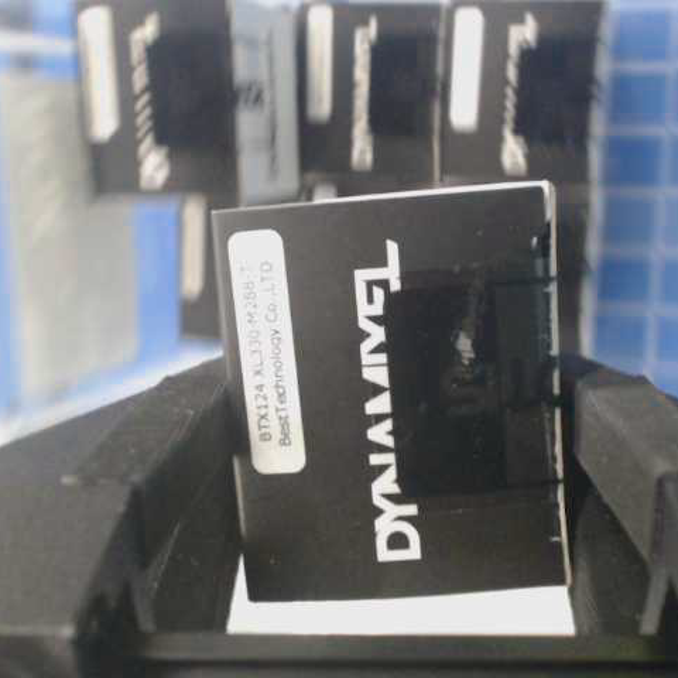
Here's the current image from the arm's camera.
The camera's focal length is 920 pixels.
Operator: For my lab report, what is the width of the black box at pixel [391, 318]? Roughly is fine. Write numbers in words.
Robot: five centimetres
